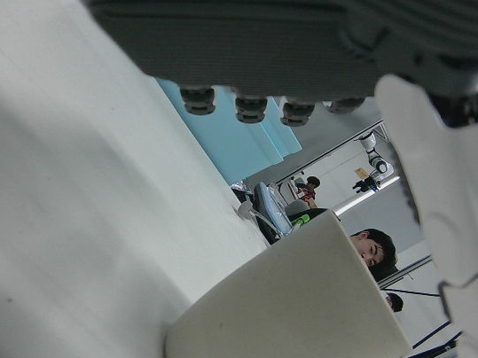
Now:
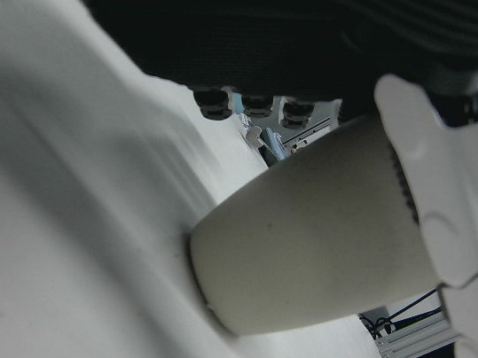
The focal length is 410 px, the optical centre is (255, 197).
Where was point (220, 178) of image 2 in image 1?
[212, 275]
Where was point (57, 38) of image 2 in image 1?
[75, 215]
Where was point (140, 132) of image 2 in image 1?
[141, 269]
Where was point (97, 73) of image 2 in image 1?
[106, 227]
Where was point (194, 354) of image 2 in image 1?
out of view
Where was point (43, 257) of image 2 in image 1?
out of view
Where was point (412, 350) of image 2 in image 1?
out of view
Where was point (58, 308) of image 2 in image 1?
out of view
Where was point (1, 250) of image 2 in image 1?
out of view
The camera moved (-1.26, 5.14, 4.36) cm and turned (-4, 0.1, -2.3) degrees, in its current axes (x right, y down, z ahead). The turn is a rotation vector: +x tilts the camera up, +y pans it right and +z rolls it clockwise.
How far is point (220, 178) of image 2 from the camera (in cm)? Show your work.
In image 1: (212, 275)
Lens distortion: small
Without the rotation = (212, 275) rotated by (4, -0.1, 2.3) degrees = (209, 244)
Disparity in y = 244 - 178 = 66 px
Pixels from centre = 244 - 197 = 47 px
Depth = (focal length * move down - pixels from centre * move ahead) / disparity = (410 * 5.14 - 47 * 4.36) / 66 = (2107.4 - 204.92) / 66 = 1902.48 / 66 = 28.8 cm
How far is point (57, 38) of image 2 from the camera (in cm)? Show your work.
In image 1: (75, 215)
Lens distortion: small
Without the rotation = (75, 215) rotated by (4, -0.1, 2.3) degrees = (74, 179)
Disparity in y = 179 - 38 = 141 px
Pixels from centre = 179 - 197 = -18 px
Depth = (focal length * move down - pixels from centre * move ahead) / disparity = (410 * 5.14 - (-18) * 4.36) / 141 = (2107.4 - (-78.48)) / 141 = 2185.88 / 141 = 15.5 cm
